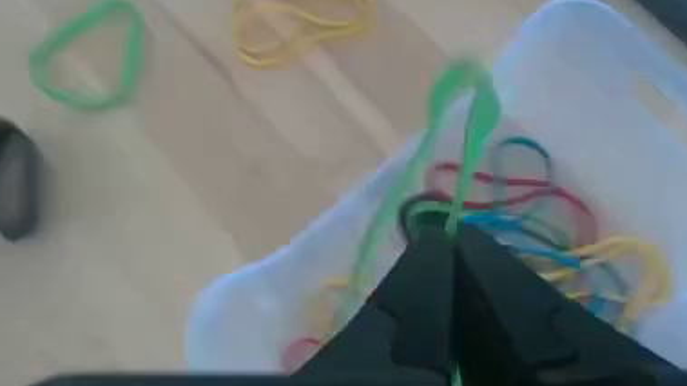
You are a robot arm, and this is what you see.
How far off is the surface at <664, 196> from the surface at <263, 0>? I get 22.6 cm.
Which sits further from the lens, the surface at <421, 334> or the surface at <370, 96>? Farther: the surface at <370, 96>
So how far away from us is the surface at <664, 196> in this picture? Estimated at 27.7 cm.
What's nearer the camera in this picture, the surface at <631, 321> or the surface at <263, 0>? the surface at <631, 321>
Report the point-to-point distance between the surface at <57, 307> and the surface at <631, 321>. My estimate is 25.7 cm.
